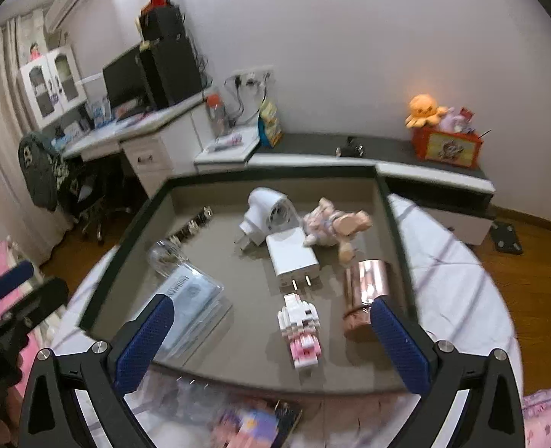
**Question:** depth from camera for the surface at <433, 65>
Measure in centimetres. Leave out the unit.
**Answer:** 73.9

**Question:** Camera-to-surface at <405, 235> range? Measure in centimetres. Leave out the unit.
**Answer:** 23.8

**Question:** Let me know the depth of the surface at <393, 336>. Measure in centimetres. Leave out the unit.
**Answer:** 8.2

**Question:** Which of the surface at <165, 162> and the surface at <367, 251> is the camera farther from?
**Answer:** surface at <165, 162>

